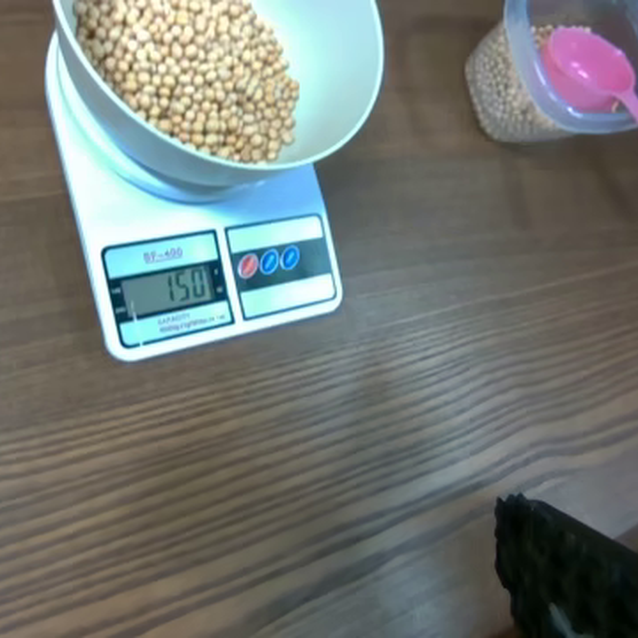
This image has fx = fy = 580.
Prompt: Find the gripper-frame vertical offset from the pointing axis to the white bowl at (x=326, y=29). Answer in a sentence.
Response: Go 7.7 cm up.

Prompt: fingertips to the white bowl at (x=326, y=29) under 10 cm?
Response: nope

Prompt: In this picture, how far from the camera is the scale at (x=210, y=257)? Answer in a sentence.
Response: The scale sits about 32.7 cm away.

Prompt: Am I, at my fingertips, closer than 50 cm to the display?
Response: yep

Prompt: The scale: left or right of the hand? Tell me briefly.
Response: Left, judging by the image.

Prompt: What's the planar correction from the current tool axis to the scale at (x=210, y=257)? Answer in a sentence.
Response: Move the gripper 2.0 cm left and 4.0 cm down.

